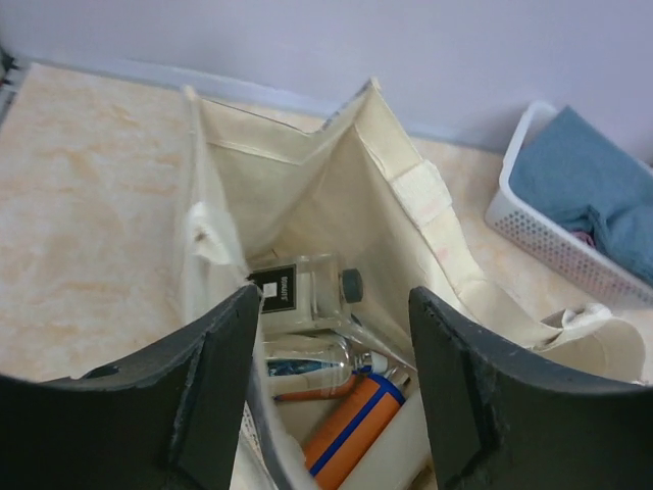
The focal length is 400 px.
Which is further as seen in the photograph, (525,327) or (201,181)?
(525,327)

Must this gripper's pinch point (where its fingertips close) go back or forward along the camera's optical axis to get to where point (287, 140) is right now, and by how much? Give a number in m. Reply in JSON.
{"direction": "forward", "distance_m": 0.101}

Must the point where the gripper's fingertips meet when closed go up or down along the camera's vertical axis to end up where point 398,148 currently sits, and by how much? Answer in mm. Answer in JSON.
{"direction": "up", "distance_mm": 87}

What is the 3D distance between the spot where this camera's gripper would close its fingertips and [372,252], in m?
0.230

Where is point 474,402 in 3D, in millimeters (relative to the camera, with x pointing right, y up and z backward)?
(30, -33, -82)

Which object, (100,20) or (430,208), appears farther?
(100,20)

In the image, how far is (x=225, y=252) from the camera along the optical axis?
0.185m

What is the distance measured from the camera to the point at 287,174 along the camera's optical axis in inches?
10.93

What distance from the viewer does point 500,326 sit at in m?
0.279

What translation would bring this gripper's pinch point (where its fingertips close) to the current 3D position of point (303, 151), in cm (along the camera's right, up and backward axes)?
(-1.9, 8.1, -11.1)

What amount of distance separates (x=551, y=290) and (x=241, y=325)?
64.4 centimetres

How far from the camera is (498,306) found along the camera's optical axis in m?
0.284

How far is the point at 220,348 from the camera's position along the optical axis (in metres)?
0.103

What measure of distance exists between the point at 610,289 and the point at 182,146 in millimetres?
681

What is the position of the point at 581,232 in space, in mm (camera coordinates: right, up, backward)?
(362, 20, -573)

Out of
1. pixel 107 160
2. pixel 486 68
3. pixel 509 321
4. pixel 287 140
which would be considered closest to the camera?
pixel 287 140

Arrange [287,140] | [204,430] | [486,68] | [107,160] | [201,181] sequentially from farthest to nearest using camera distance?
[486,68]
[107,160]
[287,140]
[201,181]
[204,430]

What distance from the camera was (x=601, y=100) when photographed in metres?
0.690

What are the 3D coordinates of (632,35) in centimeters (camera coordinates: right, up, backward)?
(44.2, 30.9, -58.1)

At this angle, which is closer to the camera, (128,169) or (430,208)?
(430,208)

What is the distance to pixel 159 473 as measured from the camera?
7.2 centimetres

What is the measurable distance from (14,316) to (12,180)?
0.581ft

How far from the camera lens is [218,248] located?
0.182m

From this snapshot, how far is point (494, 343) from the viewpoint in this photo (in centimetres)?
9.4

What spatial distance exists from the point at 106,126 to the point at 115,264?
0.214 m

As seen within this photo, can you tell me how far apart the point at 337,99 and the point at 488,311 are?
499 mm

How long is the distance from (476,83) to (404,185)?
476 mm
